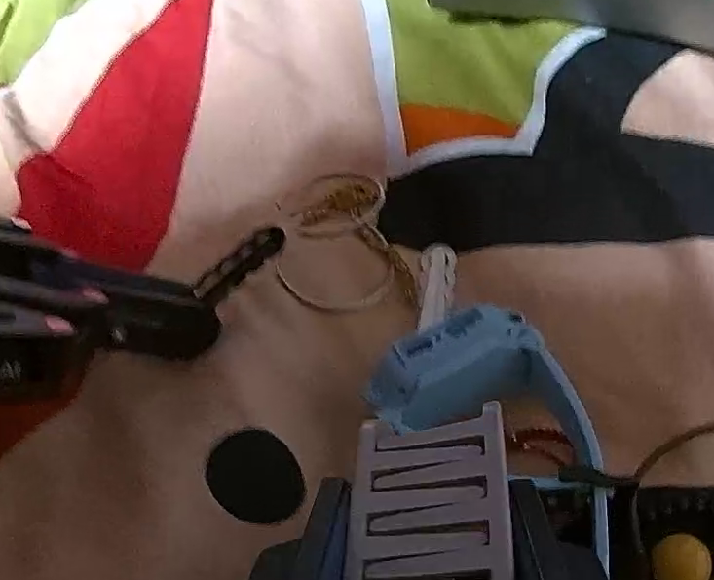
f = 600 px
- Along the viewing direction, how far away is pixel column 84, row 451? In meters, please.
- 0.165 m
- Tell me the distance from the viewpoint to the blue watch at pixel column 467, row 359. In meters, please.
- 0.167 m
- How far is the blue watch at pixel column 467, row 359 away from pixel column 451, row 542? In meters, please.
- 0.078 m
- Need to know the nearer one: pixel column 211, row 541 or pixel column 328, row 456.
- pixel column 211, row 541
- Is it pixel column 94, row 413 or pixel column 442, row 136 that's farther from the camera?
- pixel column 442, row 136
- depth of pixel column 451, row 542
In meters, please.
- 0.094 m
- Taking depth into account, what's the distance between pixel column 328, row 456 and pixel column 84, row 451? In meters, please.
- 0.076 m
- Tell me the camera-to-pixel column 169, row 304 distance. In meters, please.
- 0.175 m
